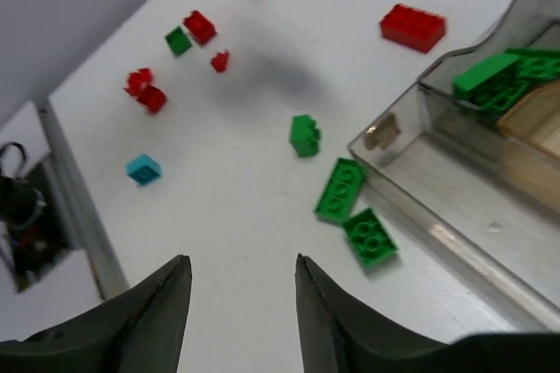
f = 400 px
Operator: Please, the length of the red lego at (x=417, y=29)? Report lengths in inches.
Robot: Approximately 2.6 inches.
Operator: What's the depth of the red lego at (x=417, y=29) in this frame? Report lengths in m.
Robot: Approximately 0.408 metres.
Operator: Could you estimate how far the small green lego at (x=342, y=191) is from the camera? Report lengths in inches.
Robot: Approximately 15.1 inches.
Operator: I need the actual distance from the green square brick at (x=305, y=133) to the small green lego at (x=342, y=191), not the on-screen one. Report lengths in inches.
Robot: Approximately 2.8 inches.
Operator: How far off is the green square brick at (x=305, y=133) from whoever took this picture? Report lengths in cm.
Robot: Approximately 40.3 centimetres.
